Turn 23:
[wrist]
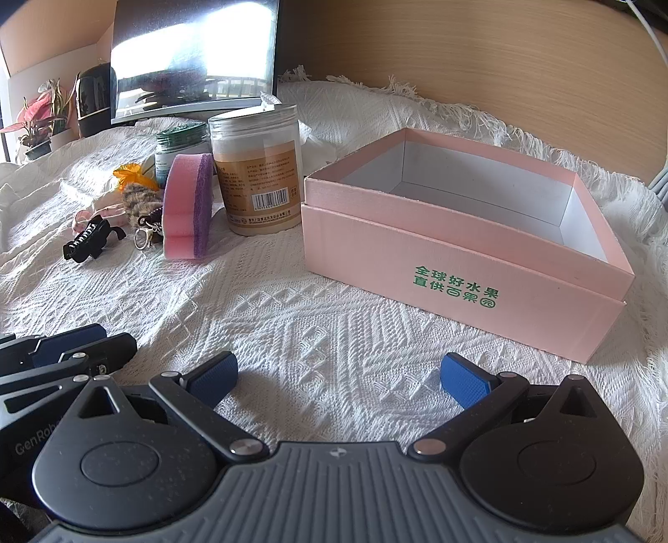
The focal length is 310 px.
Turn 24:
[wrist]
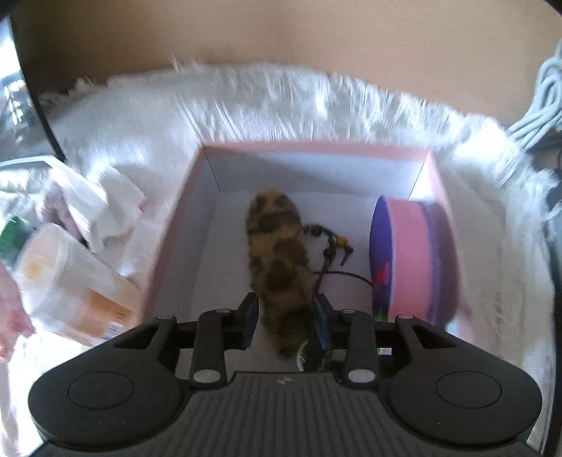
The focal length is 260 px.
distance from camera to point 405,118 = 23 cm
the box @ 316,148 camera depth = 20 cm
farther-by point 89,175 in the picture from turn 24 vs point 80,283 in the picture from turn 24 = 14 cm
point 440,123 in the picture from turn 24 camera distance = 22 cm
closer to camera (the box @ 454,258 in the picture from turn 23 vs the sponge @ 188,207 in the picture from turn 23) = the box
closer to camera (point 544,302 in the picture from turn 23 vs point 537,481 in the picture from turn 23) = point 537,481 in the picture from turn 23
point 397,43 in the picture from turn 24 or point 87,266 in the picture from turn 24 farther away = point 397,43 in the picture from turn 24
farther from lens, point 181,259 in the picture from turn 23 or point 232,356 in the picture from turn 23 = point 181,259 in the picture from turn 23
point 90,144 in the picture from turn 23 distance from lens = 50 cm
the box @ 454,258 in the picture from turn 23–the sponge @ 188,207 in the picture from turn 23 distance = 18 cm
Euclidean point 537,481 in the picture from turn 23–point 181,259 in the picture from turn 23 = 25 cm
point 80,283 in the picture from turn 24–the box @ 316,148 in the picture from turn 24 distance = 20 cm
